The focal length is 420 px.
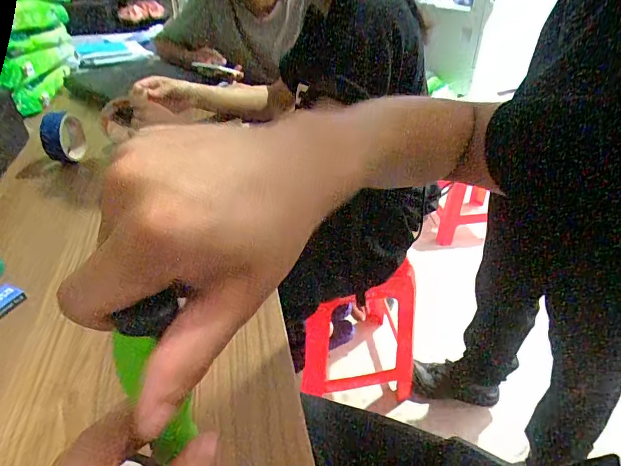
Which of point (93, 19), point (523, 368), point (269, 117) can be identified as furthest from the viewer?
point (93, 19)

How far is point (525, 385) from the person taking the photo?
1.042 metres

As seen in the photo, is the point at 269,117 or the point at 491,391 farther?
the point at 491,391

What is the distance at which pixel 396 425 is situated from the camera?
577mm

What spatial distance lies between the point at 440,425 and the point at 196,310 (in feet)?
3.906

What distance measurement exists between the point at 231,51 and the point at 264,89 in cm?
42.6

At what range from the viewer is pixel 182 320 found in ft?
0.518

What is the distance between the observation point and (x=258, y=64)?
121.7cm

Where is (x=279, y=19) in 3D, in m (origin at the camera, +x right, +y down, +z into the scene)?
(-0.073, -0.503, 0.989)

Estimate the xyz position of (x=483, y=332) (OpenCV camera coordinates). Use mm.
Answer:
(446, 258, 1086)

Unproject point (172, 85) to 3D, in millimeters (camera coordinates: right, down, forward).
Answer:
(-261, -278, 791)

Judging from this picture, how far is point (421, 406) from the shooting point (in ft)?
3.819

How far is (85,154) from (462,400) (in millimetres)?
1099

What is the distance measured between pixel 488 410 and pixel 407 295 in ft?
1.422

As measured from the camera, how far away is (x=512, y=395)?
42.86 inches

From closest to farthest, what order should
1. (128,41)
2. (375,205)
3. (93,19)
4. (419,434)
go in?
(419,434), (375,205), (128,41), (93,19)

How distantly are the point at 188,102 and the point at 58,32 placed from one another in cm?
47.5

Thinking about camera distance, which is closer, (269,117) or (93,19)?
(269,117)

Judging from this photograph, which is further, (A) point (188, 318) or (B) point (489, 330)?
(B) point (489, 330)

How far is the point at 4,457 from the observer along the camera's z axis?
33.9 centimetres

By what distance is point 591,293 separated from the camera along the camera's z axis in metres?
0.741

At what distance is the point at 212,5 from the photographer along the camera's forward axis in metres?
1.087

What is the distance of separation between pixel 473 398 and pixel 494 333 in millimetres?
210
